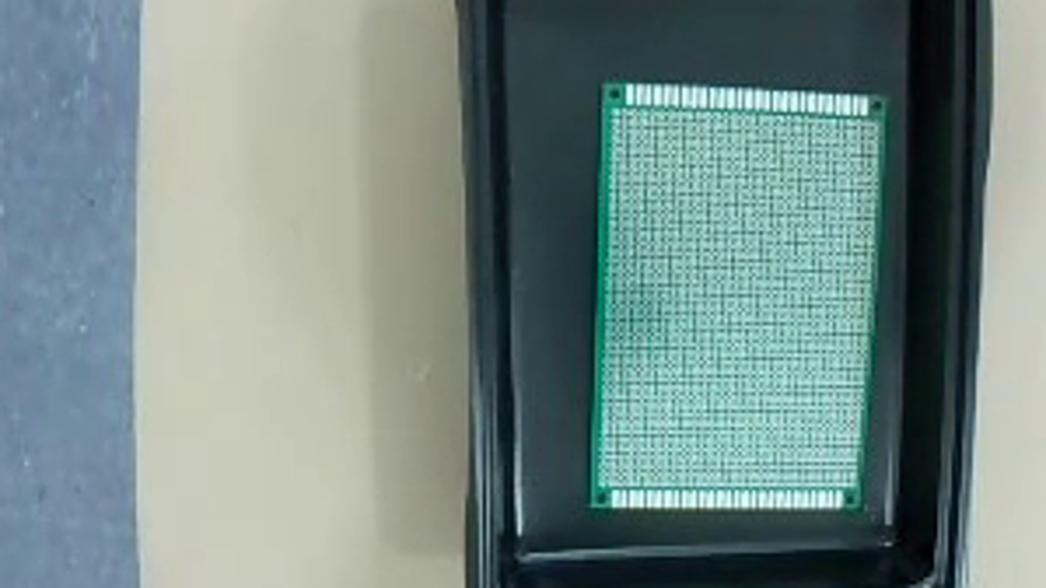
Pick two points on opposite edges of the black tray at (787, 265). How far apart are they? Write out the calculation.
True size: about 13.3 cm
Endpoints: (471, 274), (978, 260)
Apparent size = sqrt((978 - 471)^2 + (274 - 260)^2) = 507 px
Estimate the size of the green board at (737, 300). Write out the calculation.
True size: about 11.9 cm
Endpoints: (732, 509), (744, 89)
Apparent size = sqrt((744 - 732)^2 + (509 - 89)^2) = 420 px
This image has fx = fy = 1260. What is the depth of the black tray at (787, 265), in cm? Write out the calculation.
Depth = focal length * true size / apparent size = 1260 * 13.3 / 507 = 33.1 cm
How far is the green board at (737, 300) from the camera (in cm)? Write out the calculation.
Depth = focal length * true size / apparent size = 1260 * 11.9 / 420 = 35.7 cm
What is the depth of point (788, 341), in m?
0.351
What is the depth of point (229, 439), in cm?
35.4
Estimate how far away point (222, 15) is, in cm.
32.7
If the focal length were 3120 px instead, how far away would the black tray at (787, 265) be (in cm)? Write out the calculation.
Depth = focal length * true size / apparent size = 3120 * 13.3 / 507 = 81.8 cm
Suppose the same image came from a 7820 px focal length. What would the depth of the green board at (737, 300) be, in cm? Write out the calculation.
Depth = focal length * true size / apparent size = 7820 * 11.9 / 420 = 221.6 cm
